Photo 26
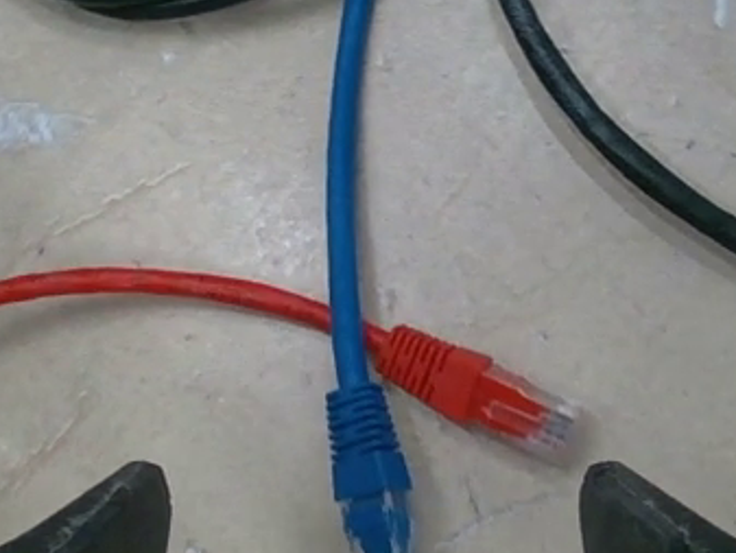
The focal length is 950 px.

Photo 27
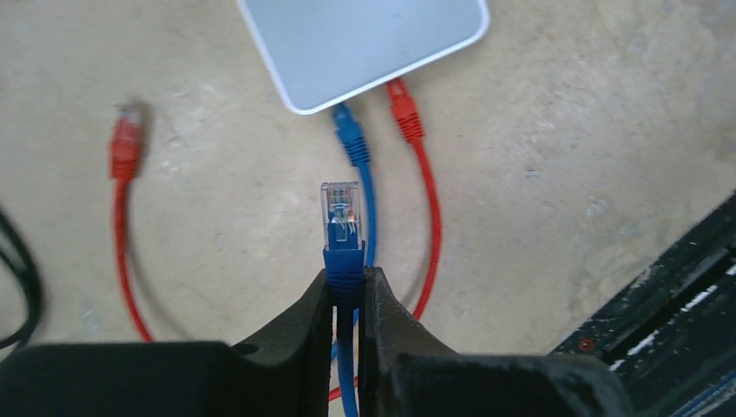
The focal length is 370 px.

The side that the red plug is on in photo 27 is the left.
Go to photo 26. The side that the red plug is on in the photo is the right.
